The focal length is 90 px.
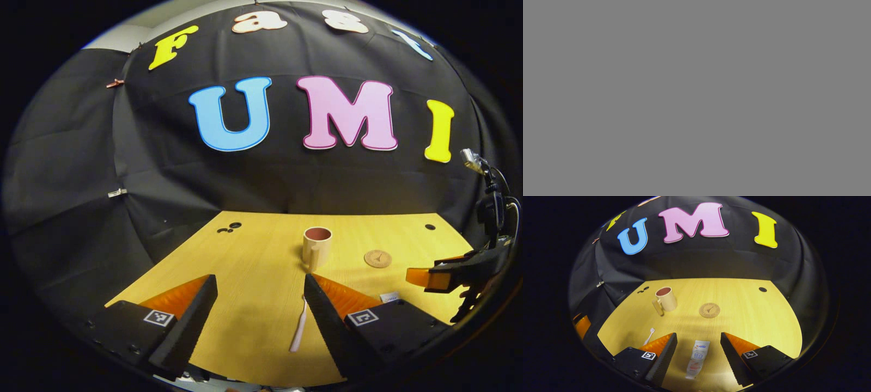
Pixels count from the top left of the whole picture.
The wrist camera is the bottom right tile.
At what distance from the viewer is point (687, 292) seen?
0.510m

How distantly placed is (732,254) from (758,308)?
0.364 m

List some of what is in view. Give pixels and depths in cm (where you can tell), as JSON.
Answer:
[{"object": "coaster", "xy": [709, 310], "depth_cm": 37.3}, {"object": "cup", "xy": [666, 299], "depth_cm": 35.1}, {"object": "white toothpaste tube", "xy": [697, 359]}]

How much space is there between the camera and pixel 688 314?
1.204 feet

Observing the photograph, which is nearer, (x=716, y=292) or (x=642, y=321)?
(x=642, y=321)

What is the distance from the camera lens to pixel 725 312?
0.350 metres

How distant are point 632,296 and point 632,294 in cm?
4.5

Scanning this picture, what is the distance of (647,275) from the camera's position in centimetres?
64.2

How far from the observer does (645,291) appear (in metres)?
0.595

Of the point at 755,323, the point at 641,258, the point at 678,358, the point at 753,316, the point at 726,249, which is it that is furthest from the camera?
the point at 641,258

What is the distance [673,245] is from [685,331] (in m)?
0.513

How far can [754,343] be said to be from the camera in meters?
0.207

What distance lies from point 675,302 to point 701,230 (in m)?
0.446

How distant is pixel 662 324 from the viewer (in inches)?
13.16

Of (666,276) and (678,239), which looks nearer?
(678,239)

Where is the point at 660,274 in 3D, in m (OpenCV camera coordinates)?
(-0.292, -0.201, 0.643)

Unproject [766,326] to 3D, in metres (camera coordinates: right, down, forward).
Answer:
(0.270, 0.131, 0.244)

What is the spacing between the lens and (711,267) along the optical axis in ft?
1.775
